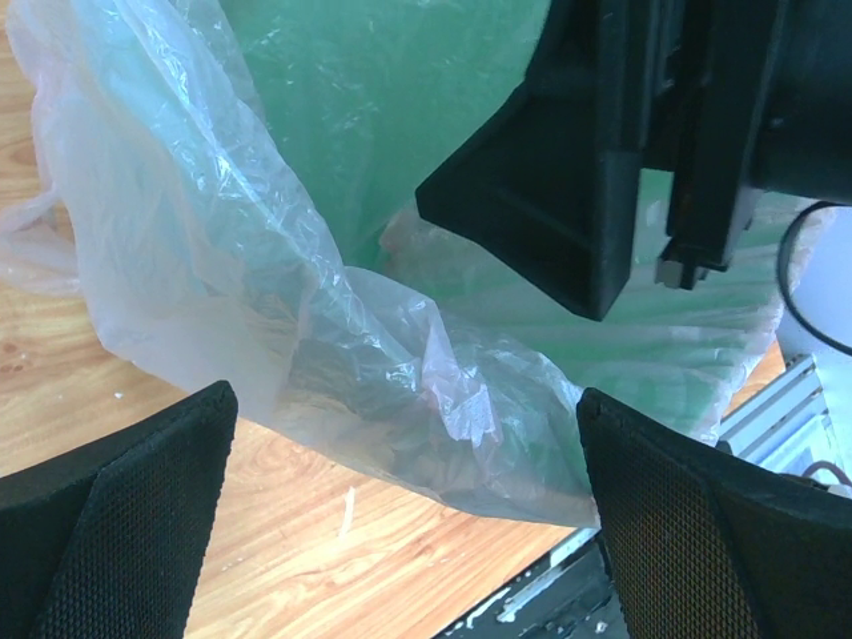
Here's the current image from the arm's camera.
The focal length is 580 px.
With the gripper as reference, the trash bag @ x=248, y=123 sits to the left.
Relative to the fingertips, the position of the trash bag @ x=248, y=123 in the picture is higher.
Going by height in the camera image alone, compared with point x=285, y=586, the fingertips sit higher.
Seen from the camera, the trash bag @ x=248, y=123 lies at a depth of 11 cm.
